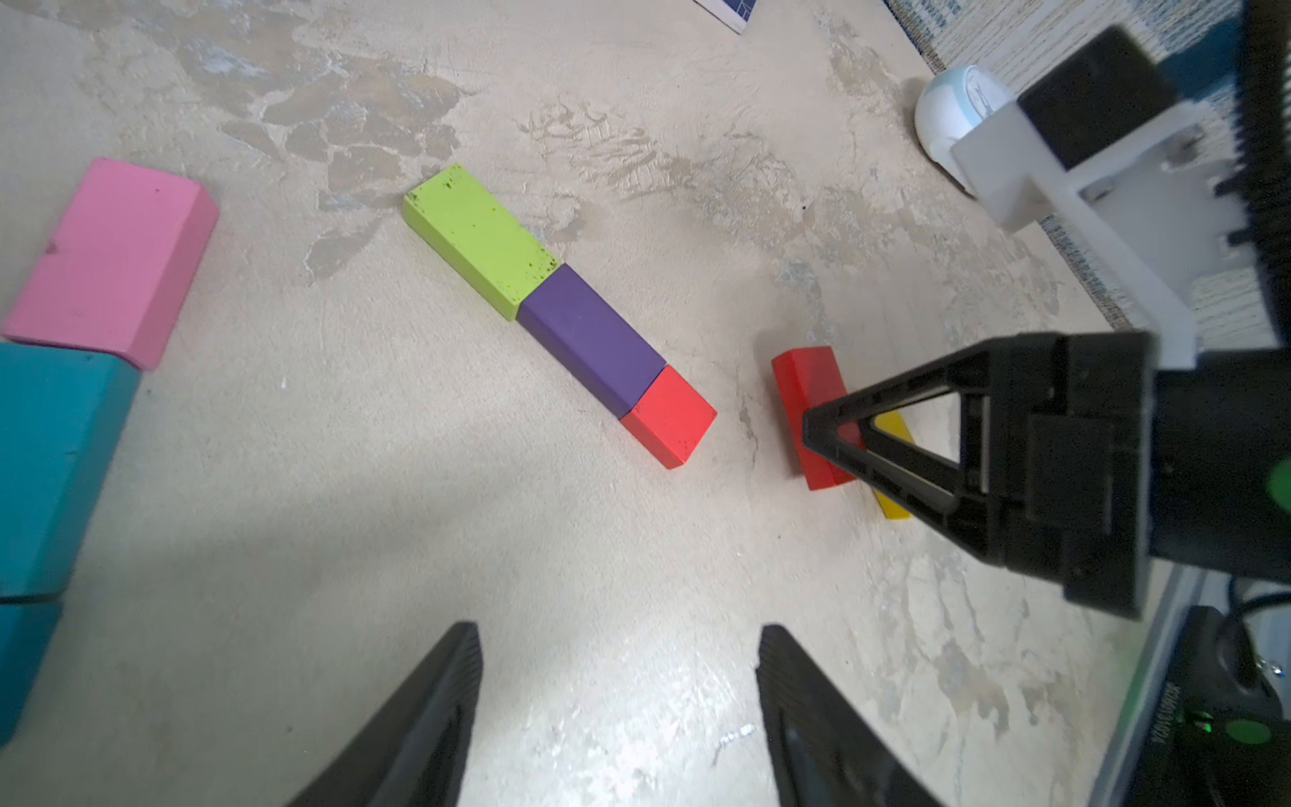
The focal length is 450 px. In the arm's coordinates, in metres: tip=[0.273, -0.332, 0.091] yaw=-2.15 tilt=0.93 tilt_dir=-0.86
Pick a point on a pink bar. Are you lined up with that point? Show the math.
Pink bar: at (111, 257)
Where the gripper would land if lowered vertically: (553, 629)
Gap right in the picture: about -0.148 m
Gap up in the picture: about 0.100 m
Picture right, in the arm's axes = (cos(yaw), sin(yaw)) = (cos(-2.15), sin(-2.15)) = (-0.547, -0.837)
Picture up, in the arm's axes = (-sin(yaw), cos(yaw)) = (0.837, -0.547)
Move = gap right * picture right + gap up * picture up = -0.148 * (-0.547, -0.837) + 0.100 * (0.837, -0.547) = (0.165, 0.069) m
Target = tip + move = (0.273, -0.332) + (0.165, 0.069) = (0.438, -0.263) m
Distance to move = sqrt(0.165^2 + 0.069^2) = 0.179 m
Lined up (within 0.02 m)? 0.179 >= 0.02, so no
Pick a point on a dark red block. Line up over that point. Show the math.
Dark red block: at (802, 391)
Where the gripper would land if lowered vertically: (553, 629)
Gap right in the picture: about 0.108 m
Gap up in the picture: about 0.094 m
Picture right, in the arm's axes = (cos(yaw), sin(yaw)) = (cos(-2.15), sin(-2.15)) = (-0.547, -0.837)
Picture up, in the arm's axes = (-sin(yaw), cos(yaw)) = (0.837, -0.547)
Move = gap right * picture right + gap up * picture up = 0.108 * (-0.547, -0.837) + 0.094 * (0.837, -0.547) = (0.020, -0.142) m
Target = tip + move = (0.273, -0.332) + (0.020, -0.142) = (0.293, -0.474) m
Distance to move = sqrt(0.020^2 + (-0.142)^2) = 0.143 m
Lined up to begin with (within 0.02 m)? 0.143 >= 0.02, so no
